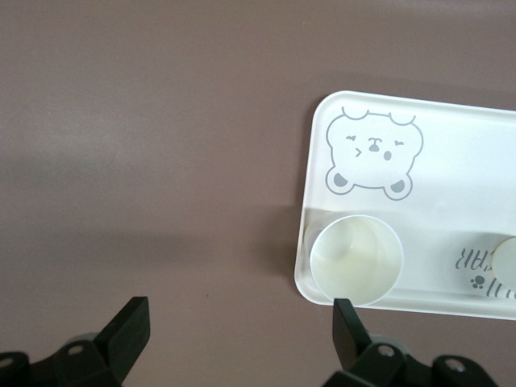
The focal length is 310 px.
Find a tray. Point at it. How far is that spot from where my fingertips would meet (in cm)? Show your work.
Where the fingertips would meet: pixel (240, 315), depth ≈ 16.4 cm
Tray: pixel (451, 154), depth ≈ 32.7 cm
Forward = object depth − fingertip depth = 32.7 − 16.4 = 16.3 cm
Right of the fingertips ≈ 21.2 cm
Down from the fingertips ≈ -10.7 cm
Total distance = √(forward² + right² + down²) = √(16.3² + 21.2² + (-10.7)²) = 28.8 cm
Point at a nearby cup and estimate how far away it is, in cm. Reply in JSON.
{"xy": [355, 260], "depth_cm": 32.6}
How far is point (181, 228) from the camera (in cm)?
32.8
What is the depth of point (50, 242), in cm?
32.5
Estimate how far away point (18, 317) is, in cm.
33.2
